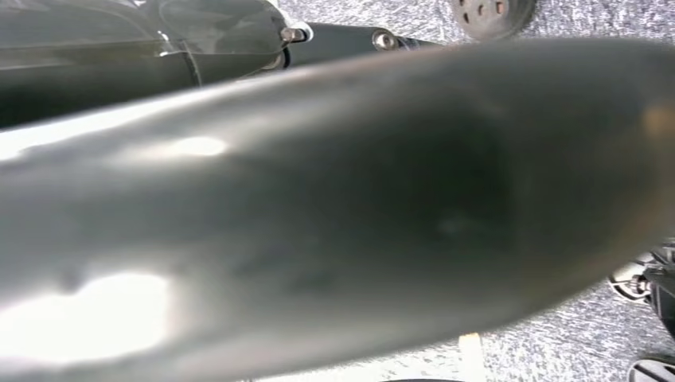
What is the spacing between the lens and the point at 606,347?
44.1 cm

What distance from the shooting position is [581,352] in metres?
0.460
